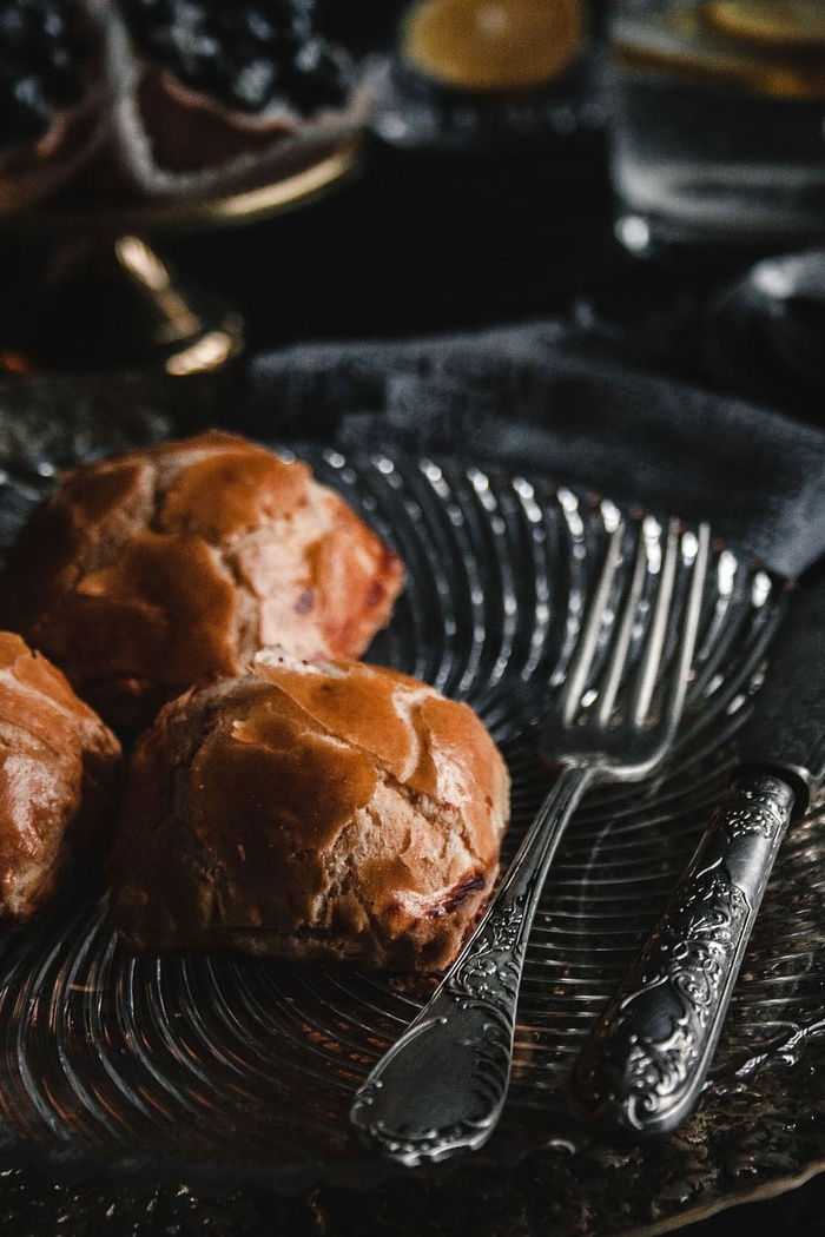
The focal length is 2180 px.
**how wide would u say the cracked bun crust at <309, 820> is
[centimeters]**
Just about 6.8 centimeters.

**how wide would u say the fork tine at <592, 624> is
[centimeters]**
Just about 0.3 centimeters.

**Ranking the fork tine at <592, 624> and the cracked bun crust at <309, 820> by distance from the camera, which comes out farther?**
My answer is the fork tine.

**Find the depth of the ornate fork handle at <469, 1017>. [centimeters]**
Approximately 35.7 centimeters.

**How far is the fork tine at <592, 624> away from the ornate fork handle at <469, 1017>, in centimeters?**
It comes to 13.8 centimeters.

